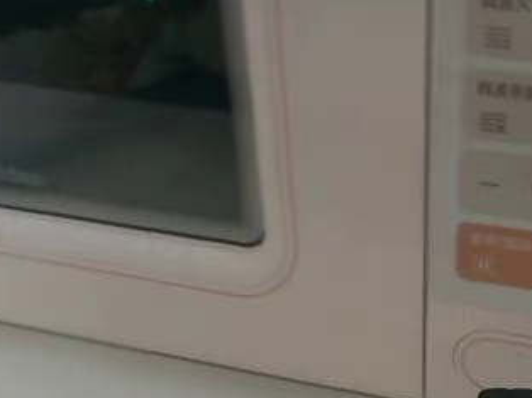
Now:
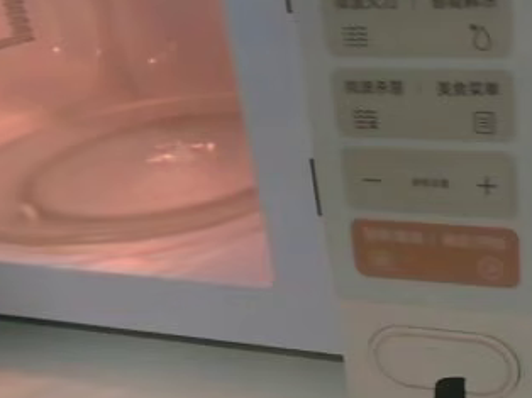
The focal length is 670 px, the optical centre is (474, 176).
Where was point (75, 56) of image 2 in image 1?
hidden
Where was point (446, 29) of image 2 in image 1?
out of view
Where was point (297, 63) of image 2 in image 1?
[428, 59]
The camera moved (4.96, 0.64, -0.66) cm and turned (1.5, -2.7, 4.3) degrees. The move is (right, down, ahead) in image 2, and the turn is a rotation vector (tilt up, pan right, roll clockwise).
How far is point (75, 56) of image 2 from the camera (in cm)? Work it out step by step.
Same point in image 1: hidden, so can't triangulate
Depth ≈ 54.6 cm
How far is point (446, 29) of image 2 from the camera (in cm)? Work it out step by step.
Same point in image 1: out of view, so can't triangulate
Depth ≈ 19.7 cm
